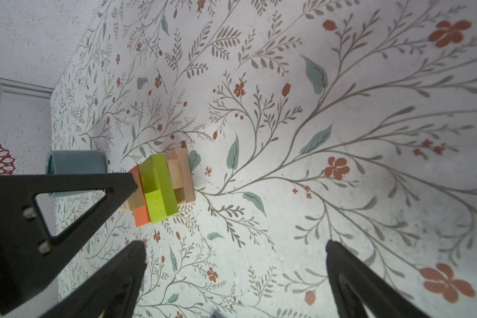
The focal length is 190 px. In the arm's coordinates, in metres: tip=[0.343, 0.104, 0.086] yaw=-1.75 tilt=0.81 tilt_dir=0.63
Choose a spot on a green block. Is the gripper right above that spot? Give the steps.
Green block: pixel (162, 204)
Spot straight below the gripper: (289, 216)
Gap right in the picture ≈ -0.107 m
Gap up in the picture ≈ 0.003 m
Picture right, in the arm's axes = (cos(yaw), sin(yaw)) = (cos(-1.75), sin(-1.75)) = (-0.178, -0.984)
Picture up, in the arm's axes = (-sin(yaw), cos(yaw)) = (0.984, -0.178)
Move = gap right × picture right + gap up × picture up = -0.107 × (-0.178, -0.984) + 0.003 × (0.984, -0.178) = (0.022, 0.105) m
Target = tip + move = (0.343, 0.104) + (0.022, 0.105) = (0.365, 0.209) m
Distance to move = √(0.022² + 0.105²) = 0.107 m
Lined up (within 0.02 m)? 0.107 ≥ 0.02, so no
